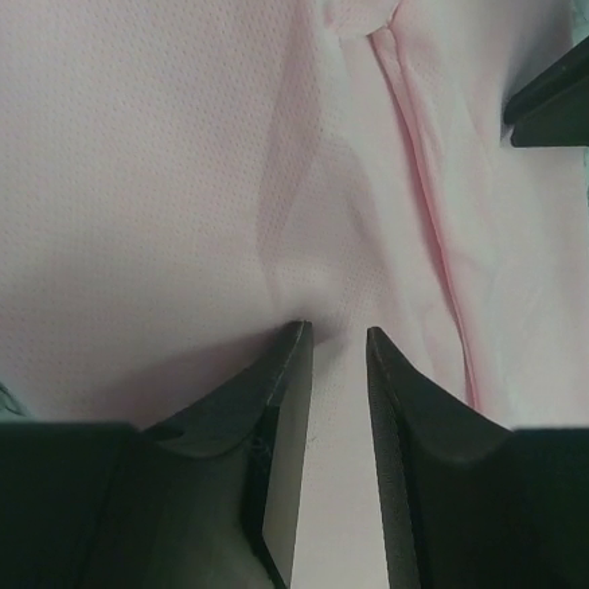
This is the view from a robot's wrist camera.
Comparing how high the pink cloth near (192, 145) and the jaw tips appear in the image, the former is higher.
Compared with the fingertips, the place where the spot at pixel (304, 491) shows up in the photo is lower.
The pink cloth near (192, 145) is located 0.064 m from the end effector's fingertips.
